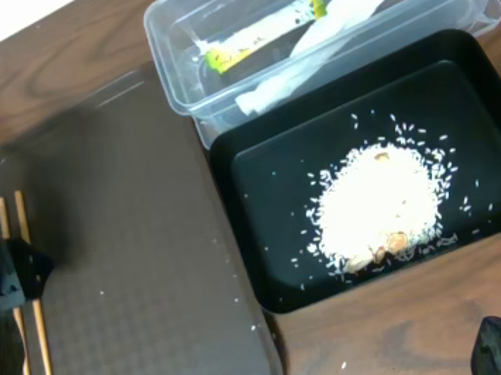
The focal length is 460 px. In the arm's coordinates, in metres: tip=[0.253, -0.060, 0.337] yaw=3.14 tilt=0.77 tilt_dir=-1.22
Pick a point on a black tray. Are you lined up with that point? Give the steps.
Black tray: at (432, 85)
Spot straight below the gripper: (366, 330)
Gap right in the picture ≈ 0.079 m
Gap up in the picture ≈ 0.229 m
Picture right, in the arm's axes = (cos(yaw), sin(yaw)) = (cos(3.14), sin(3.14)) = (-1.000, 0.002)
Picture up, in the arm's axes = (-sin(yaw), cos(yaw)) = (-0.002, -1.000)
Move = gap right × picture right + gap up × picture up = 0.079 × (-1.000, 0.002) + 0.229 × (-0.002, -1.000) = (-0.079, -0.229) m
New position = tip + move = (0.253, -0.060) + (-0.079, -0.229) = (0.174, -0.289) m
Distance to move = √((-0.079)² + (-0.229)²) = 0.242 m
Lined up (within 0.02 m)? 0.242 ≥ 0.02, so no
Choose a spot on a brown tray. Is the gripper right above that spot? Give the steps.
Brown tray: at (168, 371)
Spot straight below the gripper: (366, 330)
Gap right in the picture ≈ -0.195 m
Gap up in the picture ≈ -0.040 m
Picture right, in the arm's axes = (cos(yaw), sin(yaw)) = (cos(3.14), sin(3.14)) = (-1.000, 0.002)
Picture up, in the arm's axes = (-sin(yaw), cos(yaw)) = (-0.002, -1.000)
Move = gap right × picture right + gap up × picture up = -0.195 × (-1.000, 0.002) + (-0.040) × (-0.002, -1.000) = (0.195, 0.040) m
New position = tip + move = (0.253, -0.060) + (0.195, 0.040) = (0.448, -0.020) m
Distance to move = √(0.195² + 0.040²) = 0.199 m
Lined up (within 0.02 m)? 0.199 ≥ 0.02, so no
